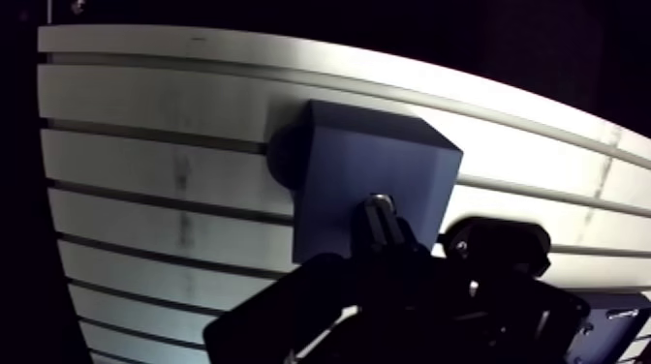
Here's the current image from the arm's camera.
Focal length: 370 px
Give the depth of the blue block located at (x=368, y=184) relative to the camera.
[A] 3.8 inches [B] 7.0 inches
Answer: B
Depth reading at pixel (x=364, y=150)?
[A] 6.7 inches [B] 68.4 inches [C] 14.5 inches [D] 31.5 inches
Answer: A
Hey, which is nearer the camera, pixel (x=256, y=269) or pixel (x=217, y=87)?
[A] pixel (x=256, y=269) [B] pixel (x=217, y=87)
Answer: B
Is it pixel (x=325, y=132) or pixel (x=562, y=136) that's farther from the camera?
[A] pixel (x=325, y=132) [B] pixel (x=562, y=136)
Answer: B
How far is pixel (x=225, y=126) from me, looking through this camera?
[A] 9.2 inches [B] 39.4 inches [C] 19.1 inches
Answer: A
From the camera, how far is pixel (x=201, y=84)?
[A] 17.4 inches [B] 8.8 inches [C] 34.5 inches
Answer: B
